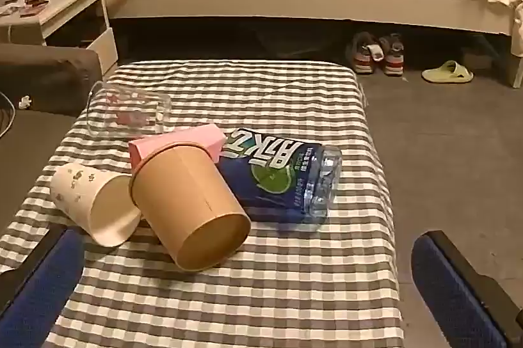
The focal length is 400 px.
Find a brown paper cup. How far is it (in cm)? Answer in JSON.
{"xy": [180, 190], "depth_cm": 31.9}
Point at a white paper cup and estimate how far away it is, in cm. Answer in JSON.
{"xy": [91, 196], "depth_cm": 32.7}
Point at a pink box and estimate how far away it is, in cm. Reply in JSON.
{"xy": [205, 132], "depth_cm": 42.1}
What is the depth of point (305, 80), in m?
0.595
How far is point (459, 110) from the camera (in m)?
1.387
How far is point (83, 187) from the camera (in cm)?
33.8
